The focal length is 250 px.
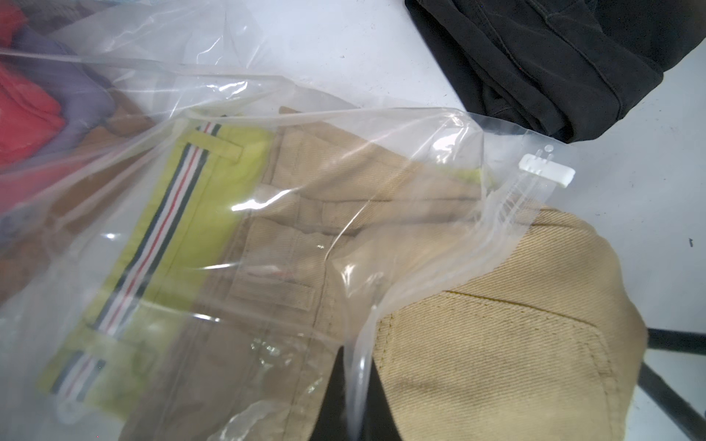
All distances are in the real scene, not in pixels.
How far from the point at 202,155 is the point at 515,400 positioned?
0.789ft

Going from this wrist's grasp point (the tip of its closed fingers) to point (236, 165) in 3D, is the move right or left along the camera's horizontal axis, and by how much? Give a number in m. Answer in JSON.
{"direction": "left", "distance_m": 0.087}

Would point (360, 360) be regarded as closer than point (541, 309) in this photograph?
Yes

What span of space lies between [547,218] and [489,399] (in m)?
0.10

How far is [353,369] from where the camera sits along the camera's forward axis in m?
0.08

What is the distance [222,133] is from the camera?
0.20 m

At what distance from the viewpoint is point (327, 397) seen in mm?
68

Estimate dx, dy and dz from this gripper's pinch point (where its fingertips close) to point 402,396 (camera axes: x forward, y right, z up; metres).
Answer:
(0.038, 0.027, -0.041)

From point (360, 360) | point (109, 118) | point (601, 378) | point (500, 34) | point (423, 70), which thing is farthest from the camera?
point (423, 70)

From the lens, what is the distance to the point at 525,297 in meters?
0.13

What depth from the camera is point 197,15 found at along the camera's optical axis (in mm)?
306

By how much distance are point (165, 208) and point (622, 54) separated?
1.339ft

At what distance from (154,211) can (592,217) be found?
1.259ft

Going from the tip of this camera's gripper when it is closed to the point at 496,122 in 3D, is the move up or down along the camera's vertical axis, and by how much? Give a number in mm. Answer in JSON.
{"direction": "up", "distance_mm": 139}

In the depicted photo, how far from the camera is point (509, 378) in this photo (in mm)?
122

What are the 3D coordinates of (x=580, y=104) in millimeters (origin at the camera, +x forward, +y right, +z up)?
(219, 203, 92)

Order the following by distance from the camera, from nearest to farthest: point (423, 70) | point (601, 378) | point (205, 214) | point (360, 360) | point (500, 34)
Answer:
point (360, 360) < point (601, 378) < point (205, 214) < point (500, 34) < point (423, 70)

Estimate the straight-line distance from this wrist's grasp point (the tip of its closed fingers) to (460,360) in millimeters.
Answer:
71

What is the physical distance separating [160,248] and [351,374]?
0.555ft

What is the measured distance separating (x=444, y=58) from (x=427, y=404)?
0.31m

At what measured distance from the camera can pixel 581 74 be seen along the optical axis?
22.4 centimetres

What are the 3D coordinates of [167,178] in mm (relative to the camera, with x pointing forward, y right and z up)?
(187, -139, 26)

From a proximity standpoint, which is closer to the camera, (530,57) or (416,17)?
(530,57)

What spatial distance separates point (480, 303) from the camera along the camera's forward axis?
140 millimetres

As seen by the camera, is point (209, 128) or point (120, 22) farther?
point (120, 22)

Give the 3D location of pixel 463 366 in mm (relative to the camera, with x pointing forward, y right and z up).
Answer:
(130, 59, -74)

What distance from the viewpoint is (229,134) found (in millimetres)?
196
